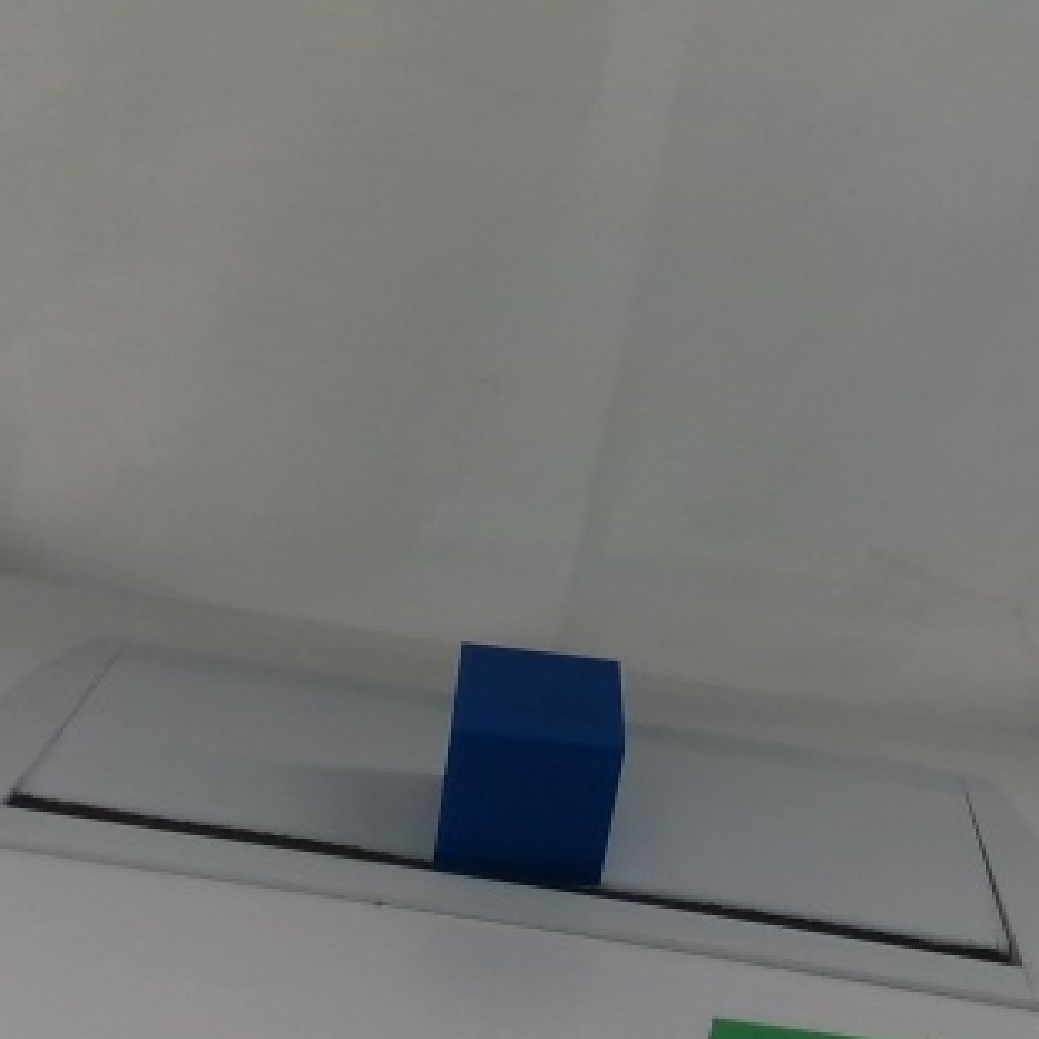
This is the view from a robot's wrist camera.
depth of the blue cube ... 16 in
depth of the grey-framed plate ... 17 in
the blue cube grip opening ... 2 in
